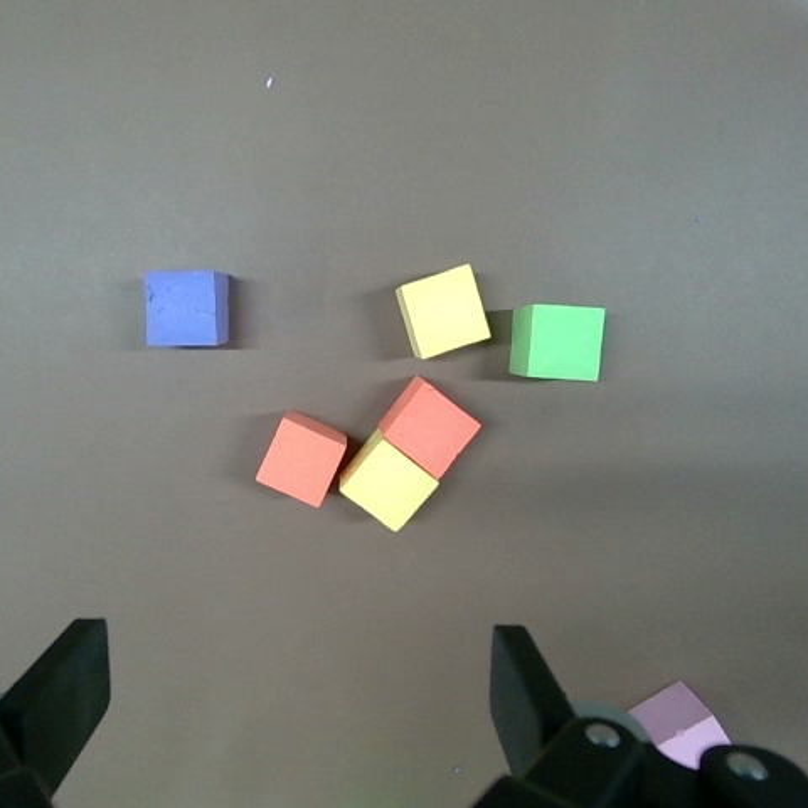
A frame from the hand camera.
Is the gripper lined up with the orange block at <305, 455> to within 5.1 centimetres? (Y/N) Y
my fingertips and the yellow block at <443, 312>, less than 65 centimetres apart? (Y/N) Y
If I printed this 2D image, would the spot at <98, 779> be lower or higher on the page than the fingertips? lower
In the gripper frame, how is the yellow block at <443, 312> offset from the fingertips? right 9.4 centimetres, up 11.1 centimetres, forward 38.9 centimetres
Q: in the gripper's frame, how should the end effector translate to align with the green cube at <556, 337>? right 18.8 centimetres, up 9.0 centimetres
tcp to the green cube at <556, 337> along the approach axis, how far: 38.9 centimetres
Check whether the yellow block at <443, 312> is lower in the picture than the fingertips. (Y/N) N
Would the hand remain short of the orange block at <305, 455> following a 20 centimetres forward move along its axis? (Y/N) Y
